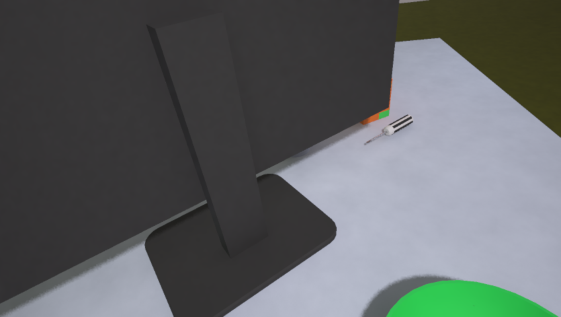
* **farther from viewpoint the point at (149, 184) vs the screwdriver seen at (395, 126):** the screwdriver seen at (395, 126)
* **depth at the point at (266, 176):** 509 millimetres
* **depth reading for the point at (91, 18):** 227 millimetres
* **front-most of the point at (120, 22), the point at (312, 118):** the point at (120, 22)
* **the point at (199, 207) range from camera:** 467 millimetres
